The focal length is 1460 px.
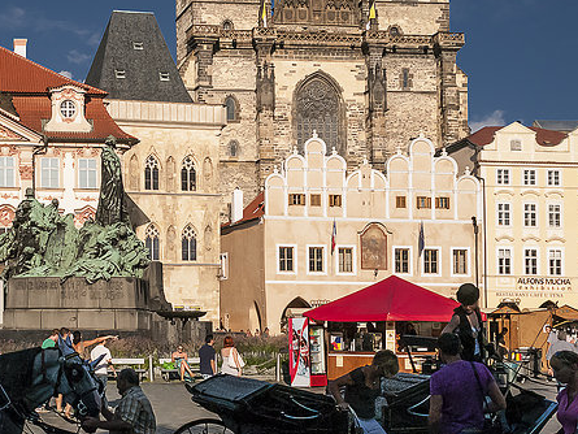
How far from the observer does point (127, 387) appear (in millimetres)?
11728

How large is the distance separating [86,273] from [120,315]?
1300 millimetres

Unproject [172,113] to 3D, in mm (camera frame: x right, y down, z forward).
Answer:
(-5977, -5274, 74336)

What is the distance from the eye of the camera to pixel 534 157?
74.5m

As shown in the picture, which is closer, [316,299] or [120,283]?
[120,283]

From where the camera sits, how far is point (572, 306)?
243 feet

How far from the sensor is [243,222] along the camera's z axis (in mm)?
73302

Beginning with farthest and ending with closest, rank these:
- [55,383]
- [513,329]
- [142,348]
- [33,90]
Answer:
[33,90] → [513,329] → [142,348] → [55,383]

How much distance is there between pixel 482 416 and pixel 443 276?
198 ft

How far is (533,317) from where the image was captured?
161ft

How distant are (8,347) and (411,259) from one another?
131 ft

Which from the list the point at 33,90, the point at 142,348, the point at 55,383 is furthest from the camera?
the point at 33,90

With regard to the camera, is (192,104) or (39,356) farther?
(192,104)

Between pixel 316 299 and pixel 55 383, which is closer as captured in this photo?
pixel 55 383

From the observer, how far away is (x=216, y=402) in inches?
472

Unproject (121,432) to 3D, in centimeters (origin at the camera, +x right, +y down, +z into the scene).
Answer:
(-131, 168, 1148)

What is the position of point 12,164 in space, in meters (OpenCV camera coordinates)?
(-11.76, -2.22, 61.49)

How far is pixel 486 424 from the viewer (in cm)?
1135

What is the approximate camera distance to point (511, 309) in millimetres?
61136

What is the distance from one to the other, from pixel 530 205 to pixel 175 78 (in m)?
19.5

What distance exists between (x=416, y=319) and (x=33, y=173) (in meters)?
36.2

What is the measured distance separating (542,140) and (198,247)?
1856cm

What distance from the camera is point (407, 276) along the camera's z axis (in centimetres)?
6982
